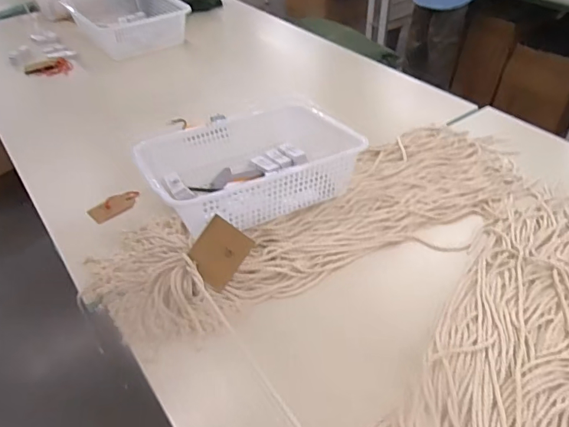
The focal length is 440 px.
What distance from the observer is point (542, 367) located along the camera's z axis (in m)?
0.67

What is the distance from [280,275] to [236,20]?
1.55 meters

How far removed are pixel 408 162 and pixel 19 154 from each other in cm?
101.6

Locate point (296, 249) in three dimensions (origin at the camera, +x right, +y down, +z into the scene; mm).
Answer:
(23, 70, 853)

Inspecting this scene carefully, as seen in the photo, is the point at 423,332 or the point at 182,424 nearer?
the point at 182,424

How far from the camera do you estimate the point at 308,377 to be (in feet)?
2.51

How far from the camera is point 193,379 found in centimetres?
69.6

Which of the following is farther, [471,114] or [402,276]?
[471,114]

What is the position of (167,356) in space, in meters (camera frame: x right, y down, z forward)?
(-0.189, 0.233, 0.718)

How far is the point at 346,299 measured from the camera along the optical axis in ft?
2.75

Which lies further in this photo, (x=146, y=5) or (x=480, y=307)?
(x=146, y=5)

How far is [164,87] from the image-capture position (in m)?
1.72

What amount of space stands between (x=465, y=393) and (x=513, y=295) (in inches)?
8.83

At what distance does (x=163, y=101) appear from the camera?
67.13 inches

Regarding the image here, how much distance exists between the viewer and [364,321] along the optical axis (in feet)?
2.72

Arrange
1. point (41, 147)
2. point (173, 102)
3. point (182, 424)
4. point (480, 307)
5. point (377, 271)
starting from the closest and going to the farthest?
point (182, 424) < point (480, 307) < point (377, 271) < point (41, 147) < point (173, 102)

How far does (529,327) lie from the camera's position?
2.395ft

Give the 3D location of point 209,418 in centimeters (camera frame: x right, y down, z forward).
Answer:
(-11.0, 30.3, 65.4)

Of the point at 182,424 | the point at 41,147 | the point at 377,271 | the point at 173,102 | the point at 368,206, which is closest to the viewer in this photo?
the point at 182,424

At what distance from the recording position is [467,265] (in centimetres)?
87.4

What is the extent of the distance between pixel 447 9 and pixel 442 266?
197.6cm

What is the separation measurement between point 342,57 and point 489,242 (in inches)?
43.49

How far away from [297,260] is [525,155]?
80.4cm
